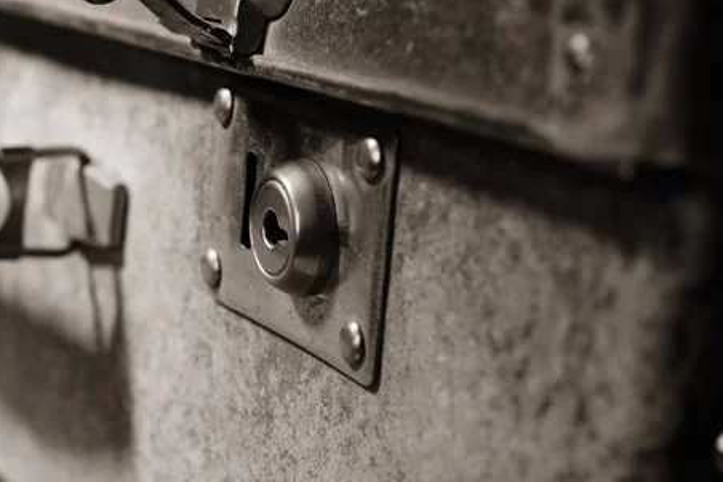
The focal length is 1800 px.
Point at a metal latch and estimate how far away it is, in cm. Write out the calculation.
Pixel: (304, 223)
Edge pixels: (269, 95), (349, 377)
Apparent size = √((349 - 269)² + (377 - 95)²) = 293 px
Real size ≈ 4.8 cm
Depth = focal length × real size / apparent size = 1800 × 4.8 / 293 = 29.5 cm
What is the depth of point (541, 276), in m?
0.261
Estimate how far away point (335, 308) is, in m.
0.297
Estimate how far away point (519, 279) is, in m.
0.264
